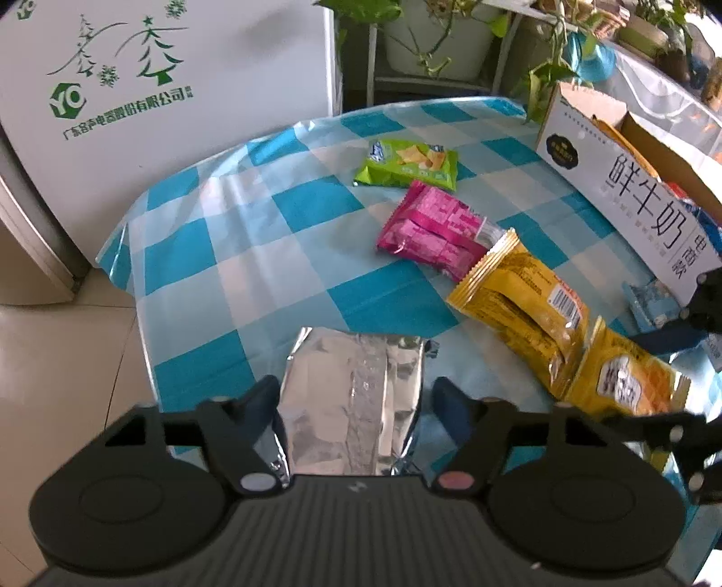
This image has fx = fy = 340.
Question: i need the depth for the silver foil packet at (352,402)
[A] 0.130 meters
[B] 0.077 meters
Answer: [A]

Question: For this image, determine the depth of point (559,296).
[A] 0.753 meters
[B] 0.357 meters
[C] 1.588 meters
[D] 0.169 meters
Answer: [D]

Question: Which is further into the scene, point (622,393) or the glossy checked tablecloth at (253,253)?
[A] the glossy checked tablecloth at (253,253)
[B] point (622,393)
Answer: [A]

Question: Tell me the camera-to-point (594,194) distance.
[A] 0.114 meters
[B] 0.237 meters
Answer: [B]

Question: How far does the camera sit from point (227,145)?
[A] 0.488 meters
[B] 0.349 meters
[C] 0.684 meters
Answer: [B]

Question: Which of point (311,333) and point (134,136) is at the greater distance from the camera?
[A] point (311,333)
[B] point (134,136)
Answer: [B]

